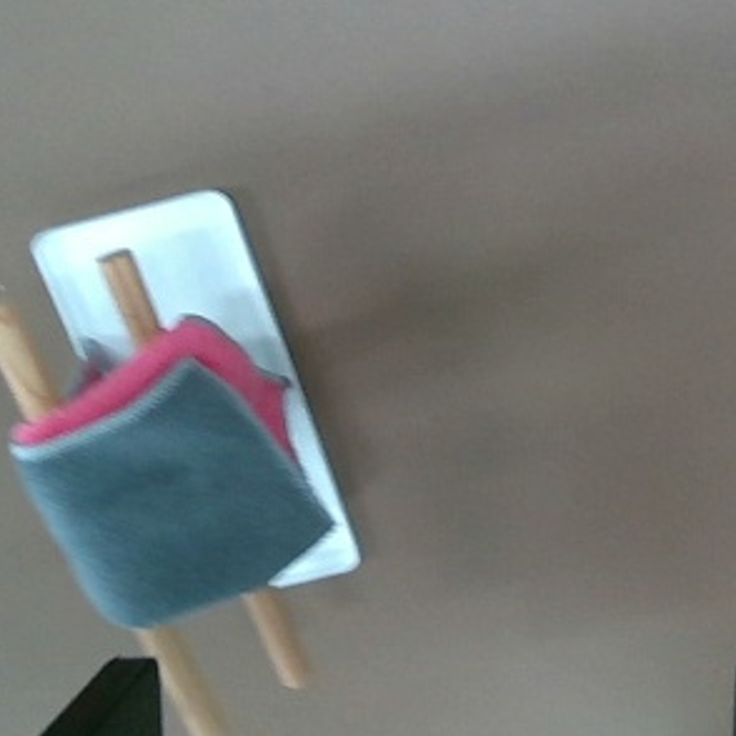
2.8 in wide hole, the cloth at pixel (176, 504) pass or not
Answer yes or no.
no
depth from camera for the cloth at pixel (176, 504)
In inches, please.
16.5 in
